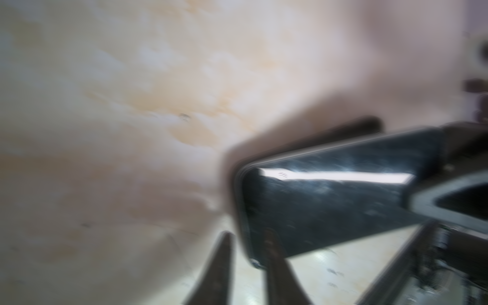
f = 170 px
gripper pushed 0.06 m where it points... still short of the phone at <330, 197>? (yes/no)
No
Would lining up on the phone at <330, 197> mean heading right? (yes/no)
Yes
